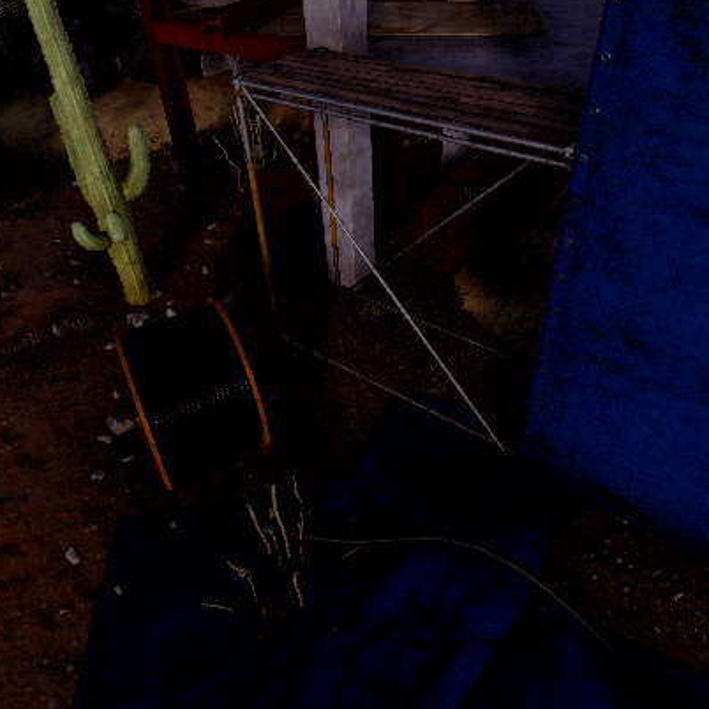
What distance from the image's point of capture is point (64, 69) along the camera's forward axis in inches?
278

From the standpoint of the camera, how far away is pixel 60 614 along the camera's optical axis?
242 inches

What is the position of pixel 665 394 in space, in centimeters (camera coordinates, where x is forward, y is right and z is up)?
(515, 284, -32)

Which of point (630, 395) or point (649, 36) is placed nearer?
point (649, 36)

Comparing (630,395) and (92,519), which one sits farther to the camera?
(92,519)

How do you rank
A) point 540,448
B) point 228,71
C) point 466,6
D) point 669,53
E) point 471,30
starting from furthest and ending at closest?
1. point 228,71
2. point 466,6
3. point 471,30
4. point 540,448
5. point 669,53

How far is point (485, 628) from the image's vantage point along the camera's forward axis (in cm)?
541

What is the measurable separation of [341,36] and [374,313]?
4.11 meters

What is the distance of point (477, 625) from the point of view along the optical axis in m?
5.44

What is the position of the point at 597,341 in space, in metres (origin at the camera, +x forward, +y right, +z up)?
(5.25, 2.28, 0.16)

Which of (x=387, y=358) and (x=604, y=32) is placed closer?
(x=604, y=32)

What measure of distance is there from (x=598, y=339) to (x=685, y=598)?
2770 mm

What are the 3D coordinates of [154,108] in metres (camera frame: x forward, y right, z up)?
(15.92, -5.89, 7.32)

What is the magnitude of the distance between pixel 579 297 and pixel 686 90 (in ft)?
6.49

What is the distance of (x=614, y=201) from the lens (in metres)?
4.32

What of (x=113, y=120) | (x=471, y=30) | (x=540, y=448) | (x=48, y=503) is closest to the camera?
(x=540, y=448)

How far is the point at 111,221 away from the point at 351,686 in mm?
6484

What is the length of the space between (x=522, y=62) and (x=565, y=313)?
3.83 meters

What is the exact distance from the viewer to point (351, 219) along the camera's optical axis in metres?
8.77

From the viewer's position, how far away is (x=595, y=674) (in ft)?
17.7

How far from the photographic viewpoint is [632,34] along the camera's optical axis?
3527 mm

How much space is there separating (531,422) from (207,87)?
15647 millimetres

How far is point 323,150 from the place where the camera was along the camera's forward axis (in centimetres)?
824
